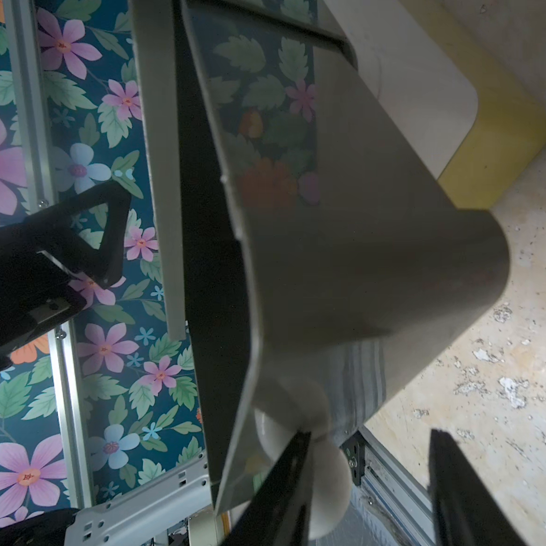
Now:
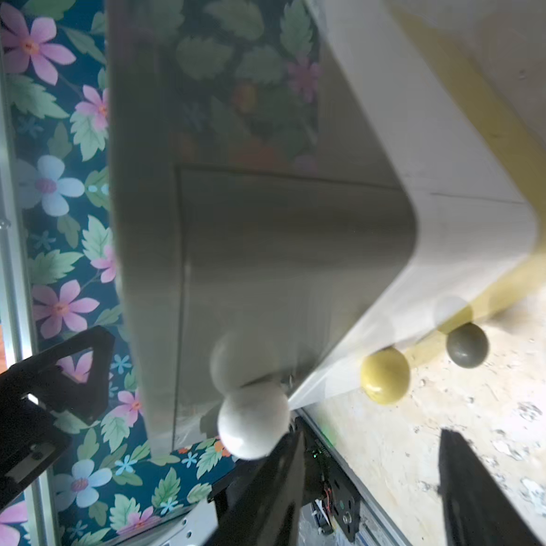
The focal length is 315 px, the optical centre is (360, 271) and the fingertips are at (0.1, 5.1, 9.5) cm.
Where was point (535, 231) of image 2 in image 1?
[476, 100]
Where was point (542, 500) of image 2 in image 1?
[516, 393]
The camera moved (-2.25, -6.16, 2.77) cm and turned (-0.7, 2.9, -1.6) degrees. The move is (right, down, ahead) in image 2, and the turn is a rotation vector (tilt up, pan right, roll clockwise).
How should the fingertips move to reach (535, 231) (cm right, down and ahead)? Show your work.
Match in image 1: (476, 100)
Lens distortion: small, but non-square pixels can throw off triangulation
Depth by eye ≈ 12.9 cm
Right of the camera ≈ 7.1 cm
Down from the camera ≈ -1.5 cm
From the fingertips = (right, down, depth) − fingertips = (7.1, -1.5, 12.9) − (0.1, 5.1, 9.5) = (7.0, -6.6, 3.4) cm
Between the fingers? no
